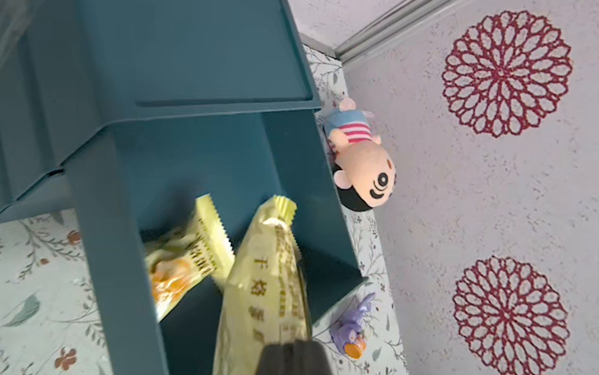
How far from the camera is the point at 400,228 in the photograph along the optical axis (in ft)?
2.695

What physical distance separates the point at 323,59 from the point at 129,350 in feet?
2.175

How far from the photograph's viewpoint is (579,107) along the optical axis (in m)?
0.614

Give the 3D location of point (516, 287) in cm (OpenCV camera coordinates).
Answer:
(34.8, 14.5, 68.4)

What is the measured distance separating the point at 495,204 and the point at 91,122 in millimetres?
660

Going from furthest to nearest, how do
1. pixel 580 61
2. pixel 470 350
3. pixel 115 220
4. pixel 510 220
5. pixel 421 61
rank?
pixel 421 61
pixel 470 350
pixel 510 220
pixel 580 61
pixel 115 220

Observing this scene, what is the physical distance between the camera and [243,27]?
291 mm

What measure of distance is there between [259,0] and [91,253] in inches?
8.14

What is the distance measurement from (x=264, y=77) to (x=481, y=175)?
0.544 m

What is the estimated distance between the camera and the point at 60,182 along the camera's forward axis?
265mm

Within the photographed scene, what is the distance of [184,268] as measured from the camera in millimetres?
257

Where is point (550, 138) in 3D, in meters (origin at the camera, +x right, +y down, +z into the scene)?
(0.395, -0.075, 0.643)

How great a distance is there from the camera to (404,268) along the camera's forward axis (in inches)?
32.08

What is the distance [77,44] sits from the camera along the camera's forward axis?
20.7 centimetres

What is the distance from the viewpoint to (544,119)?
0.646 metres

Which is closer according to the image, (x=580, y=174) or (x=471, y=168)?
(x=580, y=174)

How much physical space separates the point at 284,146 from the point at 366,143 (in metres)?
0.342

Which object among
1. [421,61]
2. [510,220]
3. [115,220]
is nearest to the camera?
[115,220]

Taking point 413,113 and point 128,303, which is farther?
point 413,113

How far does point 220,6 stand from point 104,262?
0.171 meters

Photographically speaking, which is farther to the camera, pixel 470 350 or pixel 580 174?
pixel 470 350

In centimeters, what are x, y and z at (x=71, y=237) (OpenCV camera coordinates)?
(-20.8, 4.0, 38.7)

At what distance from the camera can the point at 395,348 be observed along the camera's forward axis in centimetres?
72.8
